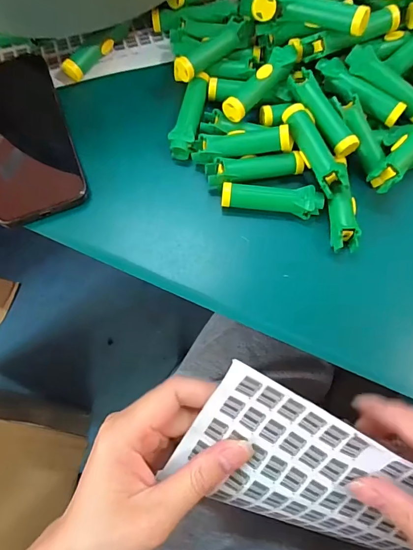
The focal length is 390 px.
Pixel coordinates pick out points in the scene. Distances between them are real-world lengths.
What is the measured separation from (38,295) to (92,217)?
2.714 ft

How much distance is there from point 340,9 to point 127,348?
87.2 cm

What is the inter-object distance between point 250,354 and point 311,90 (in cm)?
25.6

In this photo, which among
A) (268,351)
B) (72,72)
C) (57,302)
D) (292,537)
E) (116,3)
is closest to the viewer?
(292,537)

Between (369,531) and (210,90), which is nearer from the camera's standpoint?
(369,531)

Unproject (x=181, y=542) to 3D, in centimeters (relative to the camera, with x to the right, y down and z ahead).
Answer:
(-2.0, 21.5, 31.6)

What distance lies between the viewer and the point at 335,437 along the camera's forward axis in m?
0.211

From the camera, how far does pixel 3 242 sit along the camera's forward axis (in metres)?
1.086

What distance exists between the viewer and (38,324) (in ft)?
3.467

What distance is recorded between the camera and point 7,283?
0.564 m

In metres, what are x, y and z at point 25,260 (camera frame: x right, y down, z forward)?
(-0.498, -0.041, 1.084)

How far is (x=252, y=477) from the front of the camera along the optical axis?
0.755ft

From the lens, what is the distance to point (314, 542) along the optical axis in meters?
0.327

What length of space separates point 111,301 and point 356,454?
0.902 metres

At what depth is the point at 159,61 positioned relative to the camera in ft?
1.250

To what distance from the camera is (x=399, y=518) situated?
202 mm

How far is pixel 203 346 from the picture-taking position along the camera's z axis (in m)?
0.441

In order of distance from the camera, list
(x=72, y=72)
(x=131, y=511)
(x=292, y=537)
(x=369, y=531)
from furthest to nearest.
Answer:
1. (x=72, y=72)
2. (x=292, y=537)
3. (x=369, y=531)
4. (x=131, y=511)

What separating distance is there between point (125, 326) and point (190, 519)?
739 millimetres

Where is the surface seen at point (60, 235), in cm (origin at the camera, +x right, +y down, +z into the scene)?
(-12.1, -3.3, 32.8)

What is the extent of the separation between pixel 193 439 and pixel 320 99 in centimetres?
27.5

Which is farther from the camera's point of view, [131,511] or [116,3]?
[116,3]

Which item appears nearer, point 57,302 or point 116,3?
point 116,3
